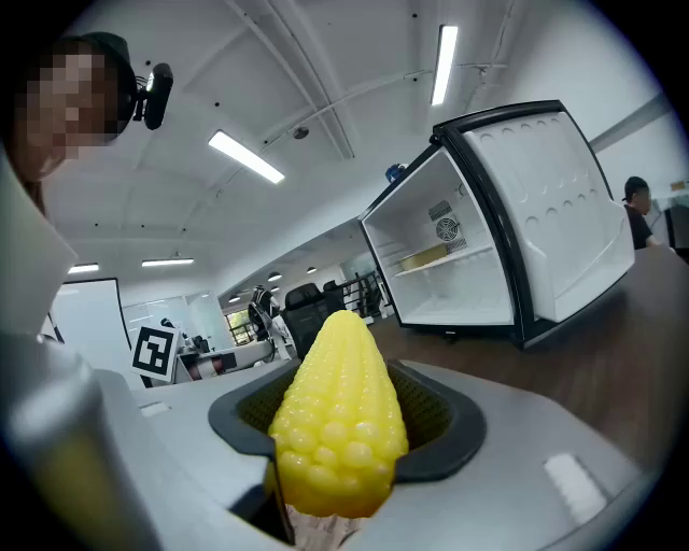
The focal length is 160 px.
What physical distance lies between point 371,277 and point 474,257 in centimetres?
328.9

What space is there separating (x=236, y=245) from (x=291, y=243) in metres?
1.643

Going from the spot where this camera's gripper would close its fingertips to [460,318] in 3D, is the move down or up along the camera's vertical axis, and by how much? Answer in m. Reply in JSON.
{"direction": "down", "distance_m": 0.063}

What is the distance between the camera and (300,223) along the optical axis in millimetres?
3427

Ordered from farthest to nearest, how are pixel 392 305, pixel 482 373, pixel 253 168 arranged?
pixel 253 168
pixel 392 305
pixel 482 373

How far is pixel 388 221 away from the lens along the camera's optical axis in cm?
64.8

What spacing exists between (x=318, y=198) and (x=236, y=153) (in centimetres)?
200.1

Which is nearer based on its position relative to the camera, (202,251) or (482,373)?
(482,373)

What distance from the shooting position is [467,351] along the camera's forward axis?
320 millimetres

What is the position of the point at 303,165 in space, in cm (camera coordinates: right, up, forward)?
(-75.1, 204.2, 254.1)

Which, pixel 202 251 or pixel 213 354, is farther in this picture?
pixel 202 251

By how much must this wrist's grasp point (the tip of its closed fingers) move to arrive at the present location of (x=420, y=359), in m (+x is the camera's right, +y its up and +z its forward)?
(0.210, -0.167, 0.280)

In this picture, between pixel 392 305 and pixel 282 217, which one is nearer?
pixel 392 305

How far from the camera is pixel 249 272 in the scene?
3.853 m

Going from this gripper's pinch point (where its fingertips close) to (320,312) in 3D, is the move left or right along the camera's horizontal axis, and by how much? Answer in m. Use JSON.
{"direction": "left", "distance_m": 0.212}

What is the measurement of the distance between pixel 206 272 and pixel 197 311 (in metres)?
1.171

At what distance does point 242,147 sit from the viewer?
1341 mm

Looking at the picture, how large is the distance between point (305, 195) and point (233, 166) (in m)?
1.644

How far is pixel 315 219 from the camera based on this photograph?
11.025ft

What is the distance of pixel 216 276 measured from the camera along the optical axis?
4051 millimetres

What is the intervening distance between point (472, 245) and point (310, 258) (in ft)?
14.312

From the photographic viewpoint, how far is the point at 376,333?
29.20 inches

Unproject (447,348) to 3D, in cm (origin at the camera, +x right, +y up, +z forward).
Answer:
(27.7, -18.9, 37.6)

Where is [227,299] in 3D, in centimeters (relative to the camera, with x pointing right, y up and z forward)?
(-370.3, -68.4, 448.1)

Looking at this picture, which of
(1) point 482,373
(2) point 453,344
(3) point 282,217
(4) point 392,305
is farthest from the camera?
(3) point 282,217

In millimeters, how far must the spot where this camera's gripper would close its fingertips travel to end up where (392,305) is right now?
536

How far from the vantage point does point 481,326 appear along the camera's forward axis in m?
0.320
